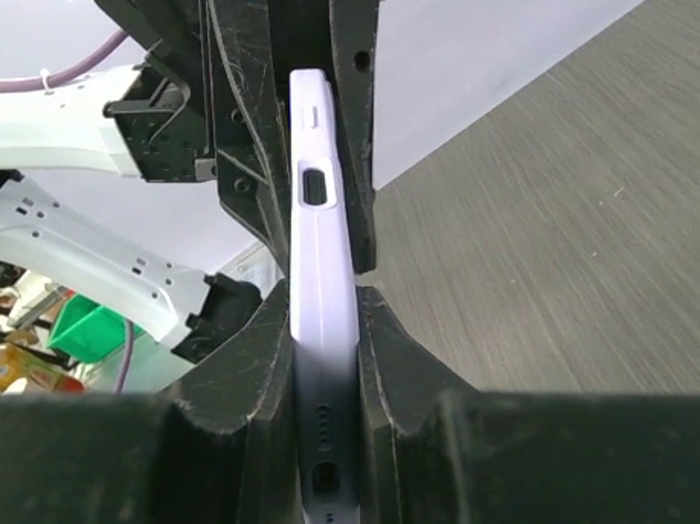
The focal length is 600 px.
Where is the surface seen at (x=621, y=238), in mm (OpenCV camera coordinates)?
(220, -20, 487)

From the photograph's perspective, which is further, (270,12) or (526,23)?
(526,23)

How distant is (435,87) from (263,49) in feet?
1.965

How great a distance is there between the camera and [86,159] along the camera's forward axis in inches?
15.07

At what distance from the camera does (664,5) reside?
2.069 feet

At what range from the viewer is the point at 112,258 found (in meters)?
0.507

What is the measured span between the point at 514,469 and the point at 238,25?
0.206m

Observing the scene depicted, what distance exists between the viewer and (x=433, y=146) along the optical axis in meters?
0.827

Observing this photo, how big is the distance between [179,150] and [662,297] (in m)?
0.349

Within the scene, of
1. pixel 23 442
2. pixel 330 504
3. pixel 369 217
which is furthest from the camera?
pixel 369 217

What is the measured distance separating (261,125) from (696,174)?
1.348ft

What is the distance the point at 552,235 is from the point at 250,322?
46.9 cm

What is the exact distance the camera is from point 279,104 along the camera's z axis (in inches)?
8.31

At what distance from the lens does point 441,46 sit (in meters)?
0.735

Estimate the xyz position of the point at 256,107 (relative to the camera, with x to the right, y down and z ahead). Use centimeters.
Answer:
(-3.3, -5.4, 20.6)

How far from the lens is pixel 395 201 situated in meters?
0.736

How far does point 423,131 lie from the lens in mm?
809

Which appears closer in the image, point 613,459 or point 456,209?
point 613,459

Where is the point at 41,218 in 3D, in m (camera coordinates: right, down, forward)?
(-0.254, -0.036, 0.483)

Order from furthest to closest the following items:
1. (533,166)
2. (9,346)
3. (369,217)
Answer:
(9,346), (533,166), (369,217)

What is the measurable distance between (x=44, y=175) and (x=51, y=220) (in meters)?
0.361

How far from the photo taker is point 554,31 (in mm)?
735

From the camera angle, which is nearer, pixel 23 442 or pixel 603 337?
pixel 23 442
